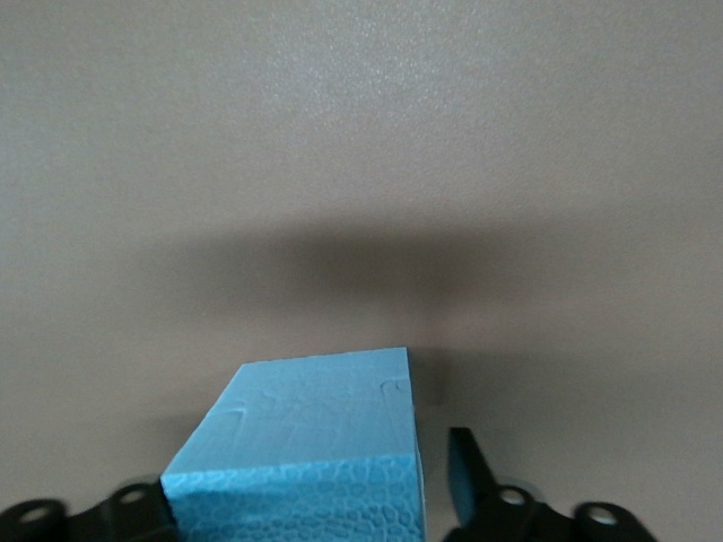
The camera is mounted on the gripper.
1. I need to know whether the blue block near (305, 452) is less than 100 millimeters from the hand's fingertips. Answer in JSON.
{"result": true}
